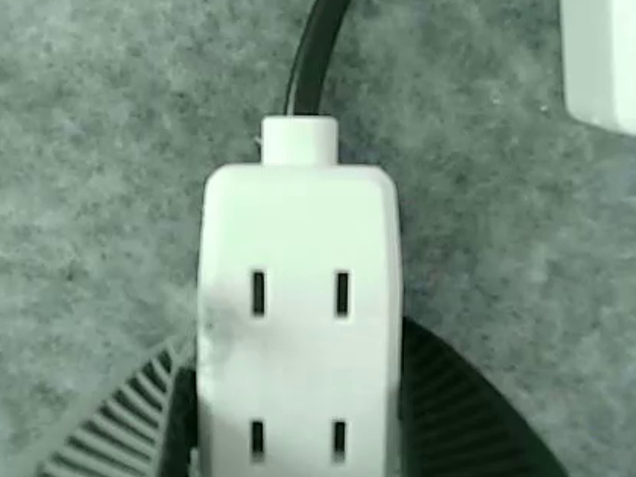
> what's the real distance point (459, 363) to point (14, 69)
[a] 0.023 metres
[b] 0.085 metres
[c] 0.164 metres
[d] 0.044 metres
b
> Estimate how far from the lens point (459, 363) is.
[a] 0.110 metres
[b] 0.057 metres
a
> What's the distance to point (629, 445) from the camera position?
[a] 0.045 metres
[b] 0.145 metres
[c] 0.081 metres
b
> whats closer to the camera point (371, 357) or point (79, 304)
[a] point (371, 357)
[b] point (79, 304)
a
